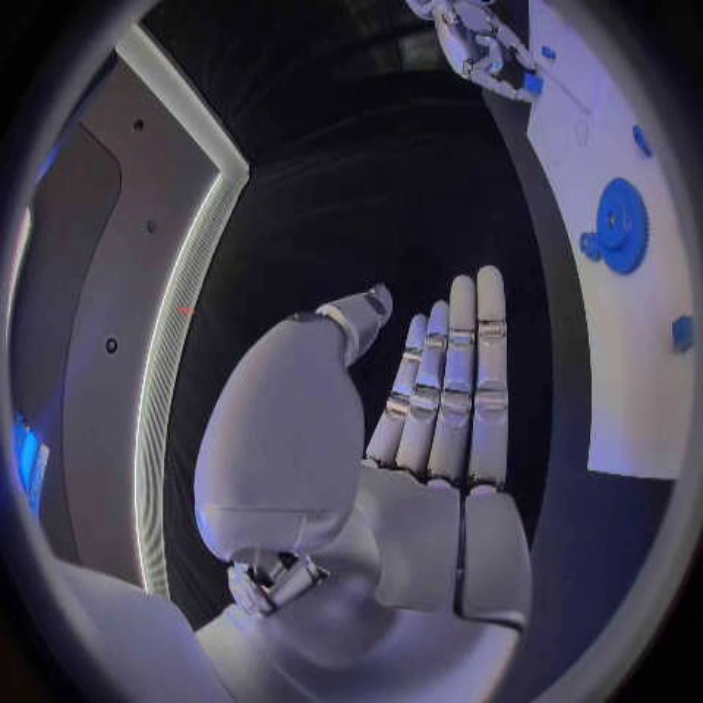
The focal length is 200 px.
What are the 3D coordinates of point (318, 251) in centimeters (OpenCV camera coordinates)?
(-14.2, -31.9, 74.4)

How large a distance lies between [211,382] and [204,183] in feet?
3.72

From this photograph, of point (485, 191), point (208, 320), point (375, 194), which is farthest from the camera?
point (208, 320)

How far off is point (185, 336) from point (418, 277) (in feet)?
4.46

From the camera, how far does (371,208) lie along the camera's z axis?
0.70 meters

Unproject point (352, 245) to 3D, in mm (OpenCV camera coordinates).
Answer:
(-8, -312, 691)

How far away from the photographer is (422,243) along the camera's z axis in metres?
0.59

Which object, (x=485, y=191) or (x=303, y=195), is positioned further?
(x=303, y=195)

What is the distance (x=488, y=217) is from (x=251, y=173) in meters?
1.72

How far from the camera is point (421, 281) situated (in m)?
0.56

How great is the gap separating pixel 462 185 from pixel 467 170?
0.275 feet

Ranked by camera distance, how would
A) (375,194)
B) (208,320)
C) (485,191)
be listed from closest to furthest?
(485,191)
(375,194)
(208,320)

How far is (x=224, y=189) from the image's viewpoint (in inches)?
43.33

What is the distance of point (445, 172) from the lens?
61.5cm

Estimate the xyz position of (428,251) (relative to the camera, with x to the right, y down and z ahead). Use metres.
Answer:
(0.233, -0.255, 0.575)

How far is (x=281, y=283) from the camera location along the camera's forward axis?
30.53 inches

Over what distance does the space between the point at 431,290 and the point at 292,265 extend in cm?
55.4

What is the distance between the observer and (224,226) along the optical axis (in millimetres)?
1152

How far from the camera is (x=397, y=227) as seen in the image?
0.64 metres

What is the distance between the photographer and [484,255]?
1.661ft

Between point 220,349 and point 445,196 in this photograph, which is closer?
point 445,196

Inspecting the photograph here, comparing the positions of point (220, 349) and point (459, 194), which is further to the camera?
point (220, 349)

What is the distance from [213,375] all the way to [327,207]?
83.0 centimetres
